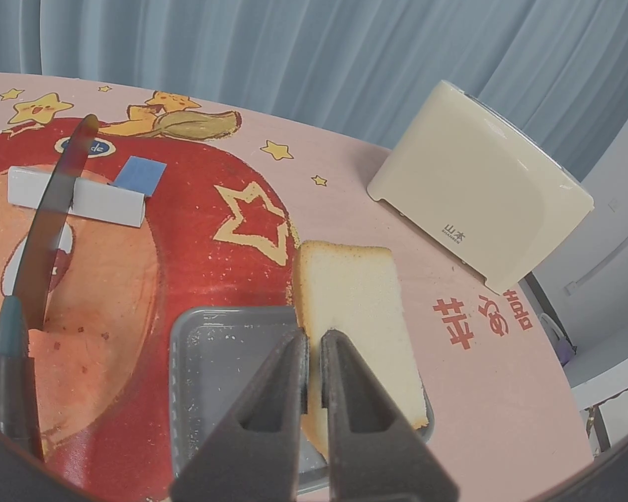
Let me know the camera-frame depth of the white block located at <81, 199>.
approx. 5.7 inches
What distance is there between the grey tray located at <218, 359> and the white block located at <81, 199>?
approx. 5.8 inches
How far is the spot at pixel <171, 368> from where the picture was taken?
approx. 4.9 inches
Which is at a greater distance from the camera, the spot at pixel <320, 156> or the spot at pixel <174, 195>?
the spot at pixel <320, 156>
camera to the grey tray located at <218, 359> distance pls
approx. 5.6 inches
